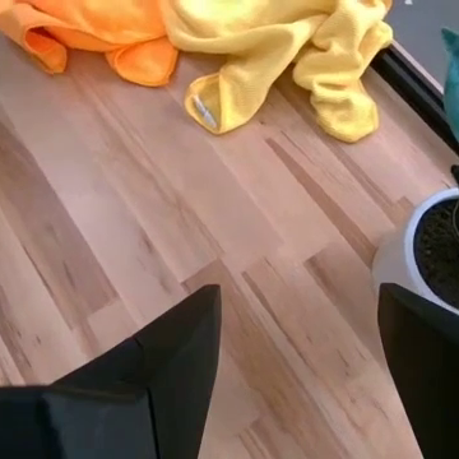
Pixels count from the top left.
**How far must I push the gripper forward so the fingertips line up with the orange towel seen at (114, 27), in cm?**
34.3

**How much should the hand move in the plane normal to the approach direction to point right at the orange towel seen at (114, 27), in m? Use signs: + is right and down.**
(-0.158, -0.101)

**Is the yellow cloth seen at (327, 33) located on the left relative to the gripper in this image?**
nope

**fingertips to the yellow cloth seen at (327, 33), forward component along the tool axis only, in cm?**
30.9

